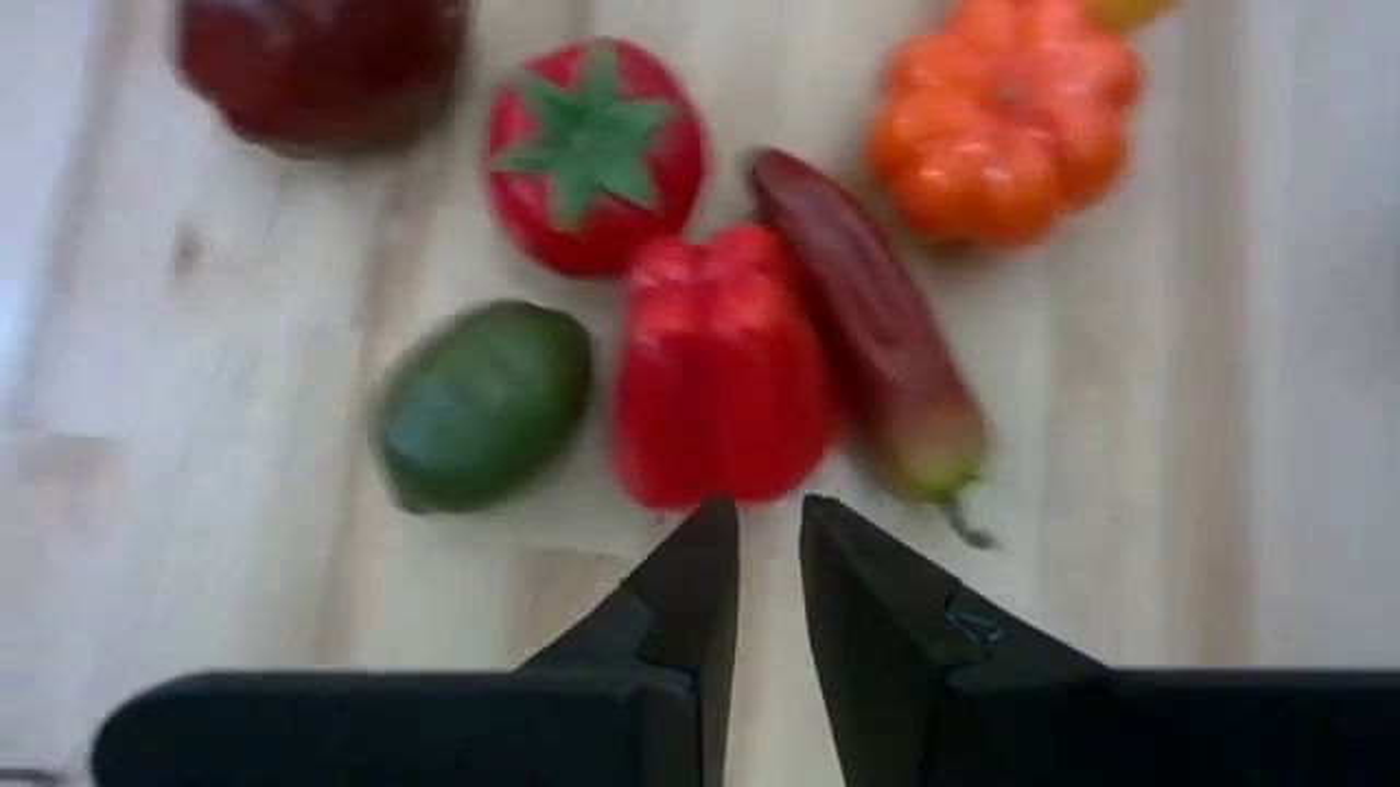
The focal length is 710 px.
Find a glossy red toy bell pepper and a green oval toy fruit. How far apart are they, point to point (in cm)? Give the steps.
Glossy red toy bell pepper: pixel (727, 403), depth ≈ 17.9 cm
Green oval toy fruit: pixel (484, 405), depth ≈ 19.5 cm
Offset across the image ≈ 6.6 cm
Depth offset = 19.5 − 17.9 = 1.6 cm
Total distance = √(offset across the image² + depth offset²) = √(6.6² + 1.6²) = 6.8 cm
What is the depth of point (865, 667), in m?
0.07
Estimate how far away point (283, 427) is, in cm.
23.8
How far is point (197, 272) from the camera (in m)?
0.24
